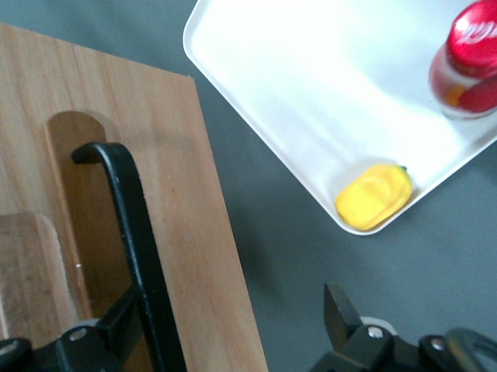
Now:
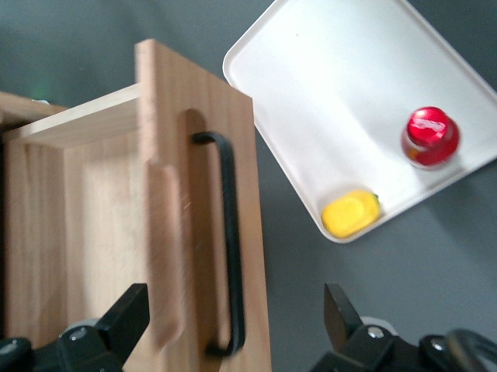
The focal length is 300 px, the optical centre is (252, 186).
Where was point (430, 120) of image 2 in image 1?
[490, 22]
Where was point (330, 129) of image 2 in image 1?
[327, 92]
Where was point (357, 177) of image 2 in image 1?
[374, 147]
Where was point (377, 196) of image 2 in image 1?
[404, 168]
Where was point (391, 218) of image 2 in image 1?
[430, 193]
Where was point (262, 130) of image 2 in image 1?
[245, 111]
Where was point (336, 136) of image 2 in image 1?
[337, 98]
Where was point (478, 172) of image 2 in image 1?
out of view
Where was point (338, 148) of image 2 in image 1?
[343, 114]
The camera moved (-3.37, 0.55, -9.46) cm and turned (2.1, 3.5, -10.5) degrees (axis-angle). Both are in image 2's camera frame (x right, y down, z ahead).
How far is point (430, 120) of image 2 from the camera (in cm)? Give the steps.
Same point in image 1: (490, 22)
Lens distortion: small
With the camera's turn undone = (490, 22) rotated by (-2.1, -3.5, 10.5) degrees = (481, 84)
Disparity in x = 481 - 430 = 51 px
Pixels from centre = 481 - 252 = 229 px
Depth = (focal length * move right - pixels from centre * move ahead) / disparity = (300 * (-3.37) - 229 * (-9.46)) / 51 = (-1011 - (-2166.34)) / 51 = 1155.34 / 51 = 22.7 cm
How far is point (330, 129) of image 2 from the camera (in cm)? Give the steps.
Same point in image 1: (327, 92)
Lens distortion: small
With the camera's turn undone = (327, 92) rotated by (-2.1, -3.5, 10.5) degrees = (322, 118)
Disparity in y = 118 - 129 = -11 px
Pixels from centre = 118 - 186 = -68 px
Depth = (focal length * move down - pixels from centre * move ahead) / disparity = (300 * 0.55 - (-68) * (-9.46)) / (-11) = (165 - 643.28) / (-11) = -478.28 / (-11) = 43.5 cm
